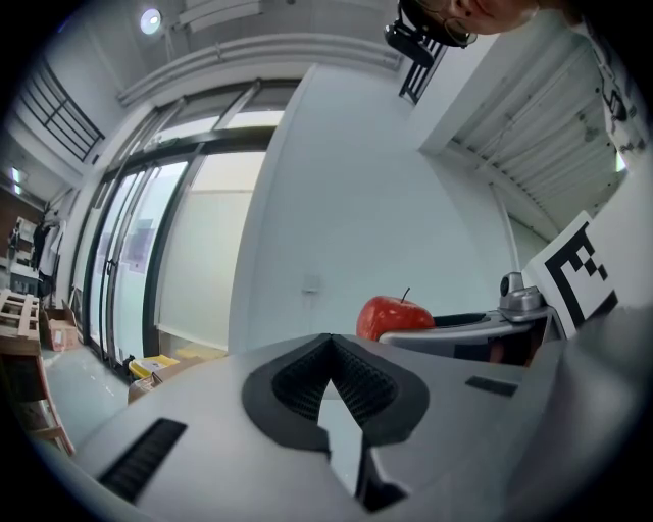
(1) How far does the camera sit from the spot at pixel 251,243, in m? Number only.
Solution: 0.697
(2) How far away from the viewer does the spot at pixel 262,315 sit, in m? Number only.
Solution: 0.641
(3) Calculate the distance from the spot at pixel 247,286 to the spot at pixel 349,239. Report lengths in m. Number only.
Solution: 0.545
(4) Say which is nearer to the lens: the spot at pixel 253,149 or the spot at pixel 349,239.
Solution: spot at pixel 349,239
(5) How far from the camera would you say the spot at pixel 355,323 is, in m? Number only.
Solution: 0.681
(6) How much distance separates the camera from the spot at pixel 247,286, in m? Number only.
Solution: 0.649
